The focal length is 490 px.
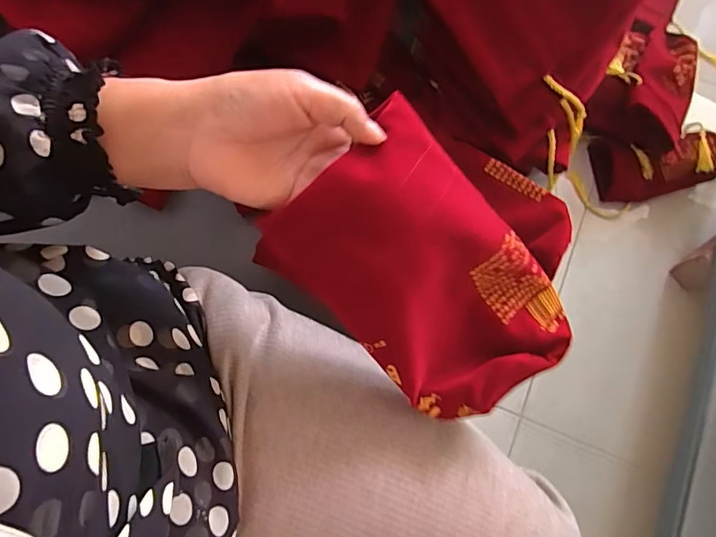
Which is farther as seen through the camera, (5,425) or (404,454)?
(404,454)

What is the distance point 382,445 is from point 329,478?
44mm

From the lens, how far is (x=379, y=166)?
0.908ft

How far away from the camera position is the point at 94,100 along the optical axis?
25.8 centimetres

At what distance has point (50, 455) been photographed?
0.170 metres

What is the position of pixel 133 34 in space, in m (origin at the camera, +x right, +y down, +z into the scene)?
(-0.183, -0.191, 0.399)

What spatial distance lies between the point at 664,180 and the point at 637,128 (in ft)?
0.324

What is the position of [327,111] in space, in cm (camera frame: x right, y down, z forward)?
(-1.7, -8.5, 26.5)

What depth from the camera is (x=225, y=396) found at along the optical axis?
1.144 ft

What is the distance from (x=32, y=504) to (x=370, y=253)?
0.629 ft

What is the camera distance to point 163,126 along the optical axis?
264mm

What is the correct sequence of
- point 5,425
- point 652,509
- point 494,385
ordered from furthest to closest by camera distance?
1. point 652,509
2. point 494,385
3. point 5,425

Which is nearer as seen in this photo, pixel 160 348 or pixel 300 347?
pixel 160 348

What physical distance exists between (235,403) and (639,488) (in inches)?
26.68

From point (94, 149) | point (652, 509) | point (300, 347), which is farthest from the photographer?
point (652, 509)

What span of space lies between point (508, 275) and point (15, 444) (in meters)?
0.283

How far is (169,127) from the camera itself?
263mm

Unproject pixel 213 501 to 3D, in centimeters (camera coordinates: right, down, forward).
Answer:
(-8.6, 13.9, 29.2)

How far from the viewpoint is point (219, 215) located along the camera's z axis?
52.5cm

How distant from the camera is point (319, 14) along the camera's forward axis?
38.5 centimetres

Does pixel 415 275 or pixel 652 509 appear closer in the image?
pixel 415 275

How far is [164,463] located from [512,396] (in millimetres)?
665

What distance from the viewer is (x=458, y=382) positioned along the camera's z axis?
13.28 inches
